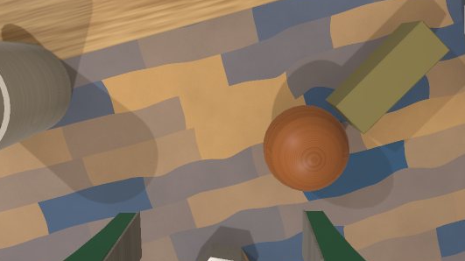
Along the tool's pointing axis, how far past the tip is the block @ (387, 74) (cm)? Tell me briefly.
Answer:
11.0 cm.
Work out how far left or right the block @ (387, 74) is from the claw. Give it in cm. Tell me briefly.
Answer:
10.0 cm right, approximately.
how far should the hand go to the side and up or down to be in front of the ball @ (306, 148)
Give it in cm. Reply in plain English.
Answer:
4.5 cm right and 1.1 cm up in the gripper's own frame.
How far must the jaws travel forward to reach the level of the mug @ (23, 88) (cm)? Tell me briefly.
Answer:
About 7.9 cm.
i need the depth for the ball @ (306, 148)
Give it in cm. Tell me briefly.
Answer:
About 23.0 cm.
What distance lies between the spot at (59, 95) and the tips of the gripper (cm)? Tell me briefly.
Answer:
Approximately 17.2 cm.
